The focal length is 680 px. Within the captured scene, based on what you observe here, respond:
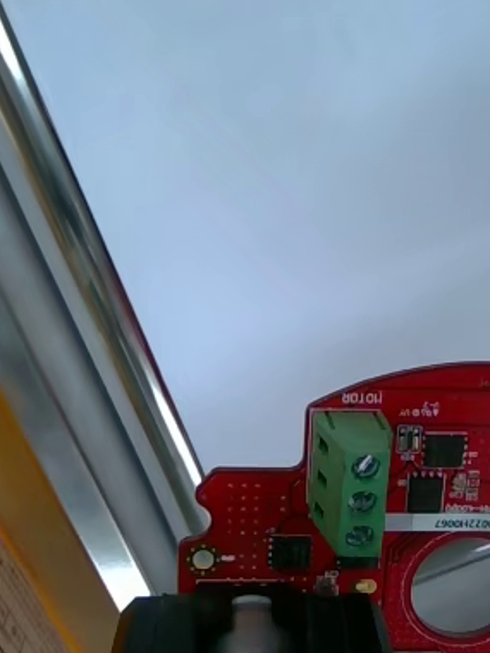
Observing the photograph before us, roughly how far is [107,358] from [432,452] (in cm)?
9.3

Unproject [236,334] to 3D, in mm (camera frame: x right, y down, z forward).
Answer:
(-2, 2, 180)

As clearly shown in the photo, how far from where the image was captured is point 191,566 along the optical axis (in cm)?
11.6

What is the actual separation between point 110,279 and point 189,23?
65 mm

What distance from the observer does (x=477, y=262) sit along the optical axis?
0.584 feet

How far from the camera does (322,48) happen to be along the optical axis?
157 mm

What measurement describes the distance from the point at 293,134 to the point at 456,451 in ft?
0.292

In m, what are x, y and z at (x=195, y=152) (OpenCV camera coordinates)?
(-0.012, -0.043, 0.164)

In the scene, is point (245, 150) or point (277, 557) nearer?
point (277, 557)

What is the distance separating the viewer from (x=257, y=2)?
0.153 metres

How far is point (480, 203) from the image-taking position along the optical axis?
0.172 m

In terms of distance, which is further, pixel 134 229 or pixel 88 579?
pixel 88 579

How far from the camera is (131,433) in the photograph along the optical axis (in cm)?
18.2

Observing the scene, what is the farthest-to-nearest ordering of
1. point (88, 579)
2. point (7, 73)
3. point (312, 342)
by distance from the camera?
point (88, 579), point (312, 342), point (7, 73)

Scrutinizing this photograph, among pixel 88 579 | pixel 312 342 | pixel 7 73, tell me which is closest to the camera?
pixel 7 73

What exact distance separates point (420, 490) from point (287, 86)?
0.325 feet

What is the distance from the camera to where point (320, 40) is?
0.514 feet

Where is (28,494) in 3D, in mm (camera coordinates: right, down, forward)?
(-62, 48, 196)

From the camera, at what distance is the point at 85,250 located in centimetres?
16.8

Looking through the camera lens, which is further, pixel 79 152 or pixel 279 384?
pixel 279 384

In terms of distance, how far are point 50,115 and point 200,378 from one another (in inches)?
3.02

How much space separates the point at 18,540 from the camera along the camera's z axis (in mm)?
201

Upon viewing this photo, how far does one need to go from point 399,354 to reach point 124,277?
0.077 metres
